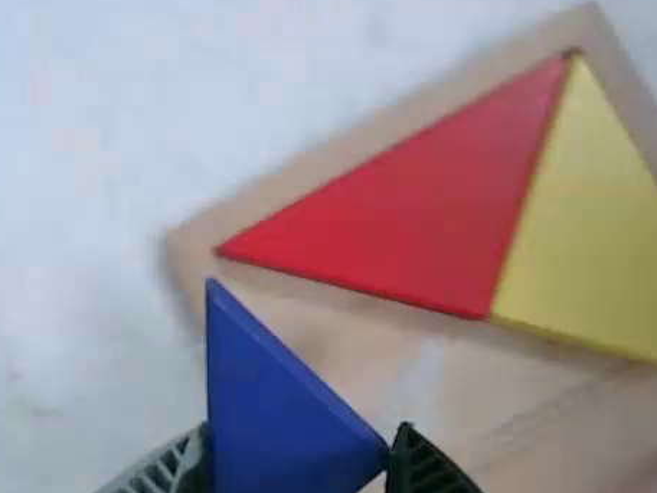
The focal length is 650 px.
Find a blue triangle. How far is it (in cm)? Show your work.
Pixel: (274, 438)
Endpoints: (207, 441), (381, 439)
Size in pixels = √((381 - 207)² + (441 - 439)²) = 174 px
True size ≈ 3.2 cm
Depth = focal length · true size / size in pixels = 650 · 3.2 / 174 = 12.0 cm
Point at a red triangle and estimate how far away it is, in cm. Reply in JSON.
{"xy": [418, 206], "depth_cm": 16.5}
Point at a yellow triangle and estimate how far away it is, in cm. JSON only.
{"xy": [598, 255], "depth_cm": 16.0}
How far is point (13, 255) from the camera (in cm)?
18.0
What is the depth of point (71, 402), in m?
0.175
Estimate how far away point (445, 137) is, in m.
0.166
